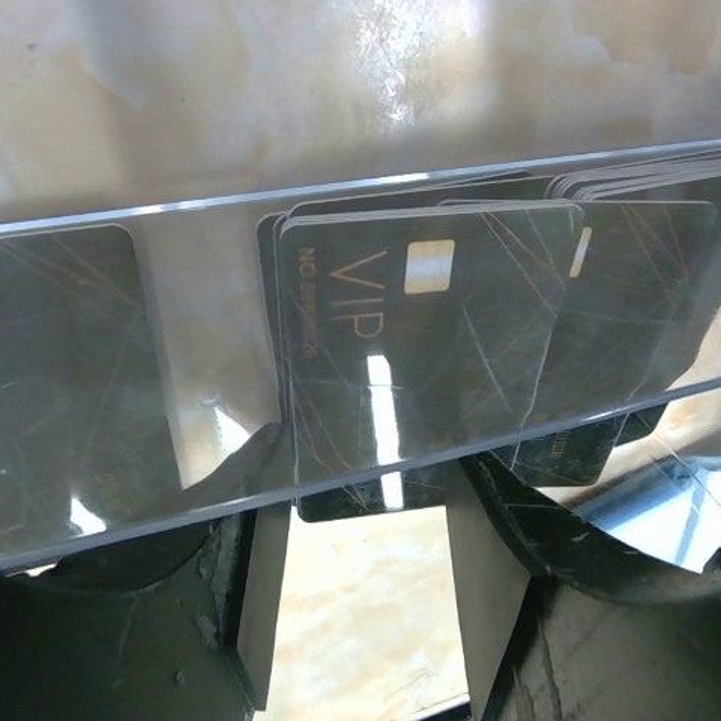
Sighting down the gripper, is the cards at column 424, row 346 within 0.017 m of that line?

No.

Tell me the distance from the camera to the cards at column 424, row 346. No need to be exact.

0.13 m.

